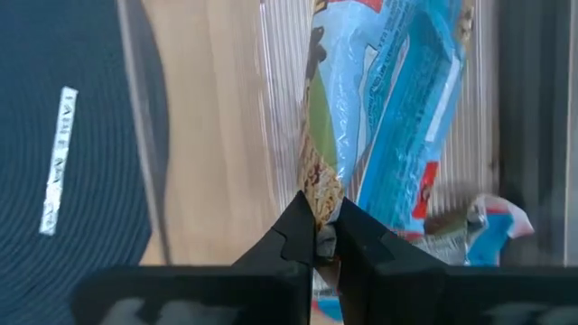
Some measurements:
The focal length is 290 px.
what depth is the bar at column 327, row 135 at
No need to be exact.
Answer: 9 cm
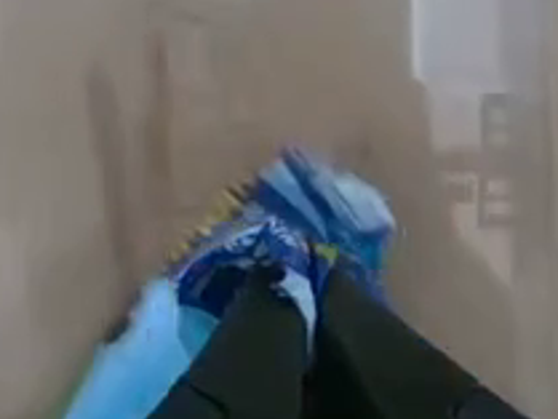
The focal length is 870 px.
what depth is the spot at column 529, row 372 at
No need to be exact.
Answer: 20 cm
